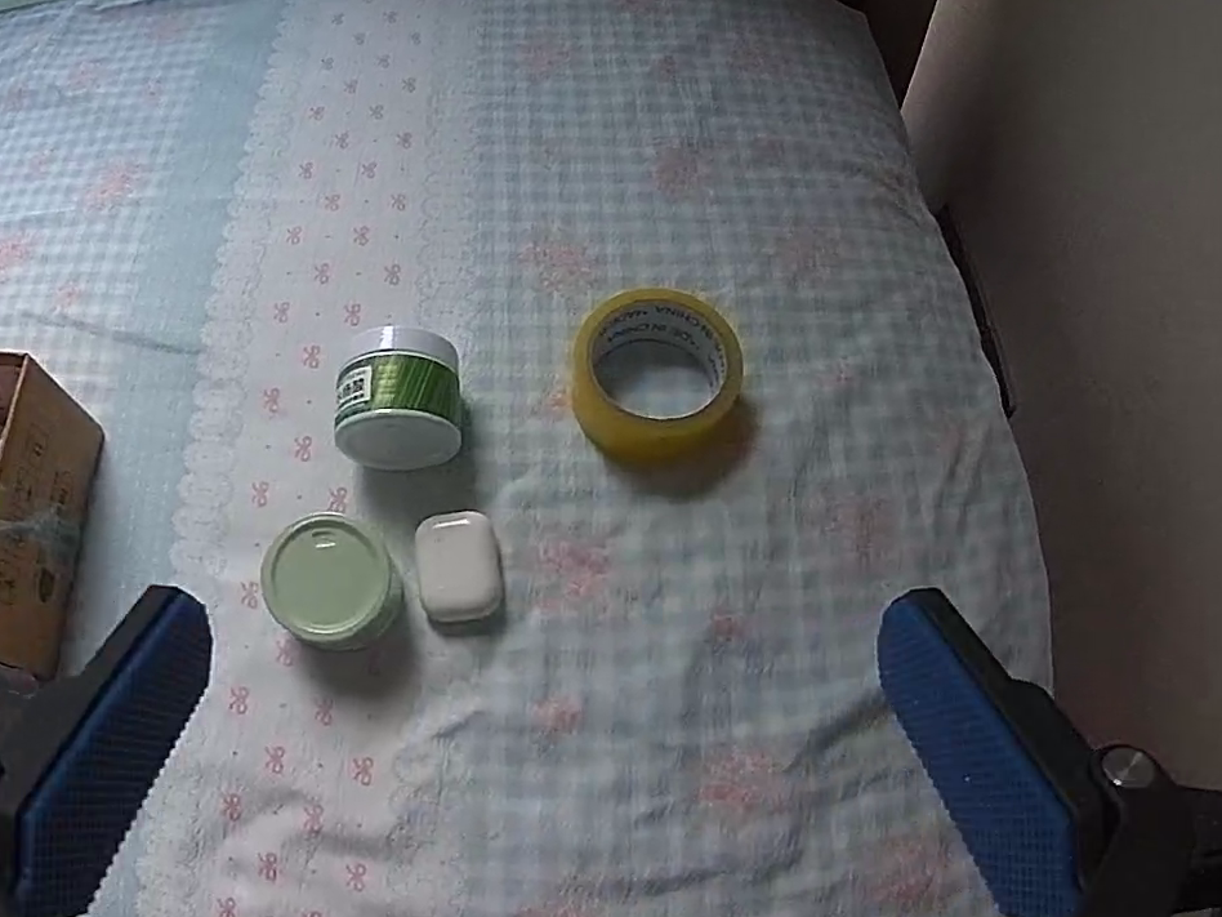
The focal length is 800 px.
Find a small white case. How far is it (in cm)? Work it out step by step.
Pixel: (456, 546)
Opposite edges: (453, 513), (463, 623)
Span in the image = √((463 - 453)² + (623 - 513)²) = 110 px
Actual span ≈ 5.8 cm
Distance from the camera = focal length × actual span / span in the image = 800 × 5.8 / 110 = 42.2 cm
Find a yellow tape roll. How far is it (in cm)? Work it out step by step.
Pixel: (650, 312)
Opposite edges: (656, 289), (656, 461)
Span in the image = 461 - 289 = 172 px
Actual span ≈ 10.0 cm
Distance from the camera = focal length × actual span / span in the image = 800 × 10.0 / 172 = 46.5 cm
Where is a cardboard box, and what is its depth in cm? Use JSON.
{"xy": [12, 615], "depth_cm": 34.0}
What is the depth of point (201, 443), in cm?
45.4
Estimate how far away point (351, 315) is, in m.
0.492
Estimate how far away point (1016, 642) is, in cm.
38.6
